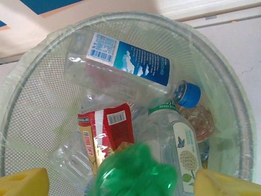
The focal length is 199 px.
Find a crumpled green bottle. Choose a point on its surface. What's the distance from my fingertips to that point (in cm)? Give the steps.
Where the fingertips would meet: at (121, 178), depth ≈ 9.4 cm
Crumpled green bottle: at (132, 188), depth ≈ 13.4 cm
Ahead = object depth - fingertip depth = 13.4 - 9.4 = 4.0 cm
Right of the fingertips ≈ 0.8 cm
Down from the fingertips ≈ 2.1 cm
Total distance = √(ahead² + right² + down²) = √(4.0² + 0.8² + 2.1²) = 4.6 cm
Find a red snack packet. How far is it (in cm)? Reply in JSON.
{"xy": [107, 130], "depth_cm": 21.1}
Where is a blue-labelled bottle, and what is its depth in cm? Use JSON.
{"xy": [129, 64], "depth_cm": 19.7}
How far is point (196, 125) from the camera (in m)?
0.262
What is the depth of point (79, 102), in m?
0.331
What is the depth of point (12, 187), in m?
0.072
